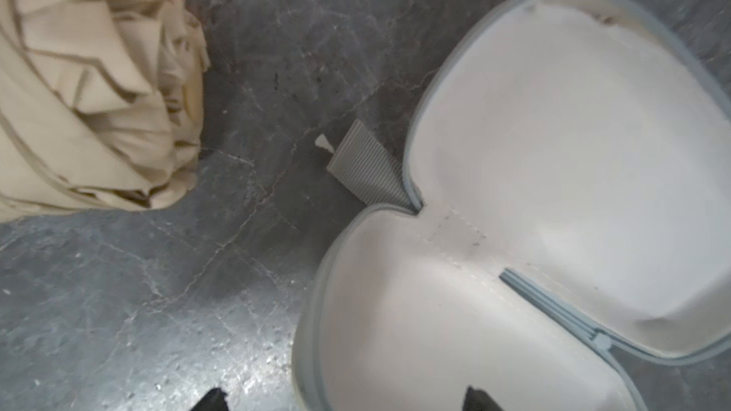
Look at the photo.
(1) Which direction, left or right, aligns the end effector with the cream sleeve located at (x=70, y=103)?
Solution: left
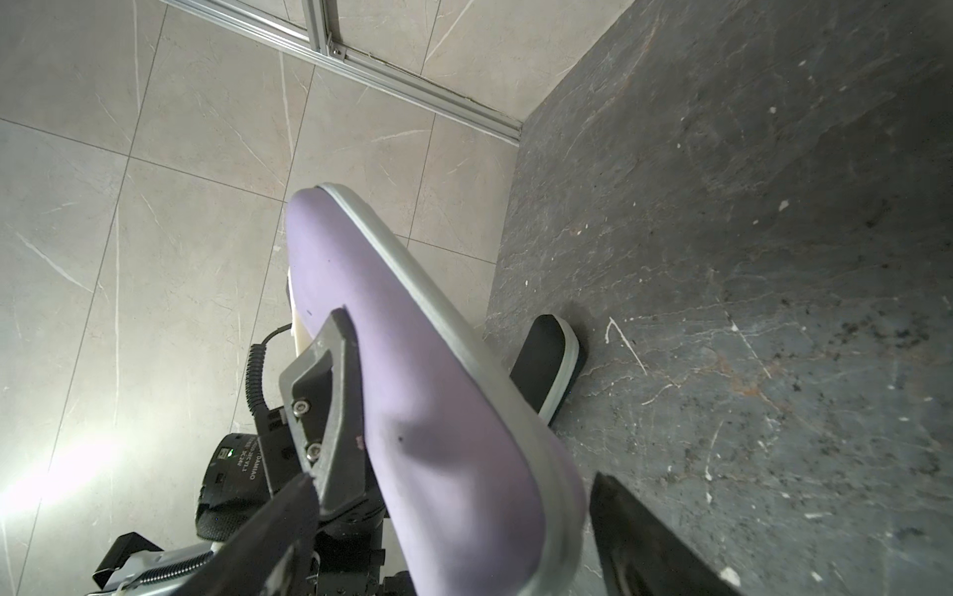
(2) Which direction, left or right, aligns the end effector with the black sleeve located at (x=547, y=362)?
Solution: right
